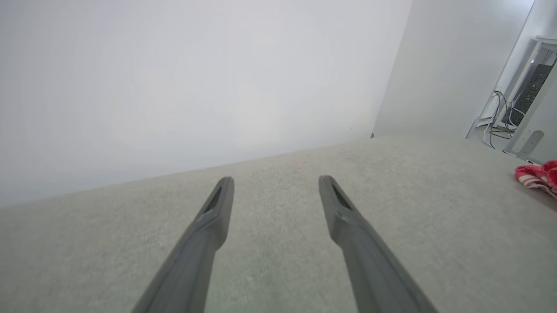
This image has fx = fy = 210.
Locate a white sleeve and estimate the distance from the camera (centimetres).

Not in frame.

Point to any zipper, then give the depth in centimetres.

Not in this picture.

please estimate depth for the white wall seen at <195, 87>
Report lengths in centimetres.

41.0 centimeters.

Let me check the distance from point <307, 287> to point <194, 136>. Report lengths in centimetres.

37.4 centimeters.

